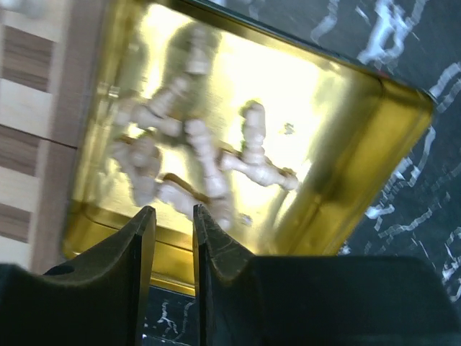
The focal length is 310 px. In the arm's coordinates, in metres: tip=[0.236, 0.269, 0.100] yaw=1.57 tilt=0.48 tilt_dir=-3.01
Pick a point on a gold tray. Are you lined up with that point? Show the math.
Gold tray: pixel (348, 119)
Spot straight below the gripper: (183, 158)
Offset right in the image ≈ 0.110 m
Offset up in the image ≈ 0.029 m
Image right, in the arm's axes = (cos(yaw), sin(yaw)) = (cos(1.57), sin(1.57)) = (0.001, 1.000)
Image up, in the arm's axes = (-sin(yaw), cos(yaw)) = (-1.000, 0.001)
Move = offset right × image right + offset up × image up = 0.110 × (0.001, 1.000) + 0.029 × (-1.000, 0.001) = (-0.029, 0.110) m
Goal = tip + move = (0.236, 0.269) + (-0.029, 0.110) = (0.207, 0.379) m
Distance to move = √((-0.029)² + 0.110²) = 0.114 m
Lined up (within 0.02 m)? 0.114 ≥ 0.02, so no
